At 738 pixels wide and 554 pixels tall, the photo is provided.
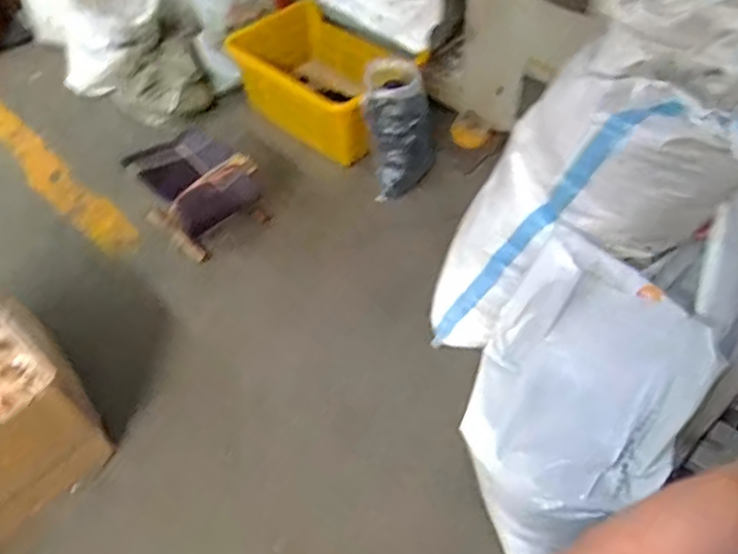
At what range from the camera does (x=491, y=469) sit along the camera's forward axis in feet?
3.965

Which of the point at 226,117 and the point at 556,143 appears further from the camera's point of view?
the point at 226,117

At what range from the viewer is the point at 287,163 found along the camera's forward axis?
196.0 cm

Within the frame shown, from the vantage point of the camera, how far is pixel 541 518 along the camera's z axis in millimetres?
1164

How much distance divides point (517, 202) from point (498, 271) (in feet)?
0.539

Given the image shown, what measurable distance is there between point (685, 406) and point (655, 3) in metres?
0.716

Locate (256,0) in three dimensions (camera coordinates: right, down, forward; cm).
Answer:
(-36.5, -89.9, 199.1)

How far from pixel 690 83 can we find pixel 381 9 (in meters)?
1.260

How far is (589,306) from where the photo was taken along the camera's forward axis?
4.108ft

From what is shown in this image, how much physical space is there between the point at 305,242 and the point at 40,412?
81.6 cm

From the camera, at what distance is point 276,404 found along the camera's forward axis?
1.447 meters

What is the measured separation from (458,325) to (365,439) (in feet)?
1.187

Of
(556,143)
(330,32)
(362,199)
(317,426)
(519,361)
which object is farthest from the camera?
(330,32)

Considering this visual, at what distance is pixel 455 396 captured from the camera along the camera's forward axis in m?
1.503

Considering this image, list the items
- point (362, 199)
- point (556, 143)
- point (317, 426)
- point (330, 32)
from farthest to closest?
point (330, 32)
point (362, 199)
point (317, 426)
point (556, 143)

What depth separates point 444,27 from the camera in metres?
1.896

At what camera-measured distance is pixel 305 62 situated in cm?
219.6

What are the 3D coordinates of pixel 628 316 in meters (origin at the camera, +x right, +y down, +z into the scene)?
(0.496, 0.076, 1.201)

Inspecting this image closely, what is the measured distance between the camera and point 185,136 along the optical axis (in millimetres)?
1702

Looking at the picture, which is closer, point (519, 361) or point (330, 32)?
point (519, 361)

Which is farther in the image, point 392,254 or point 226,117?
point 226,117

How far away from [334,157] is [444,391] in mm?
850

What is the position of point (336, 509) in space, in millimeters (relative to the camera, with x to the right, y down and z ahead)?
(-72, 511, 1371)
